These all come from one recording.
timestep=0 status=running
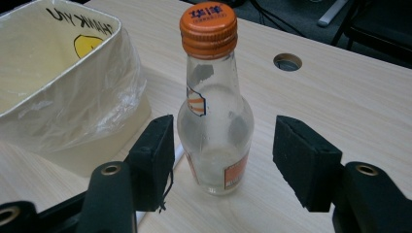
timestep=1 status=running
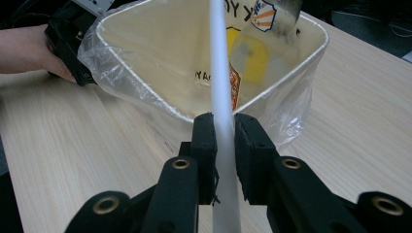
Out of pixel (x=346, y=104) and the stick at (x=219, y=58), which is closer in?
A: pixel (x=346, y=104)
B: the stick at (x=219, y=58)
B

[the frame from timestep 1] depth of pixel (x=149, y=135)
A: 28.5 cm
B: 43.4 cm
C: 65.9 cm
A

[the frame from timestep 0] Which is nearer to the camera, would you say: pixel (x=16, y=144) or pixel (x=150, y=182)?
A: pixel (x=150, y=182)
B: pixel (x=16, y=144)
A

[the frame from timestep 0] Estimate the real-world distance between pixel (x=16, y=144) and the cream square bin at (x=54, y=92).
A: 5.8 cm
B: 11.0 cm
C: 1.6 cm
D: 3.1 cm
A

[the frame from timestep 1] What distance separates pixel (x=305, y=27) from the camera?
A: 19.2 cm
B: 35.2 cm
A

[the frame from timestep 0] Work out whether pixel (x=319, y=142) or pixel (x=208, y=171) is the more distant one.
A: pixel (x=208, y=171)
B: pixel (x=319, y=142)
A

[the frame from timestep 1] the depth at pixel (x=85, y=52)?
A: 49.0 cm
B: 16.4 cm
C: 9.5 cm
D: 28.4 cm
B

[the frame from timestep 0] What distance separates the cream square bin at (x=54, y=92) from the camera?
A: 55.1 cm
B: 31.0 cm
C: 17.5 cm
C

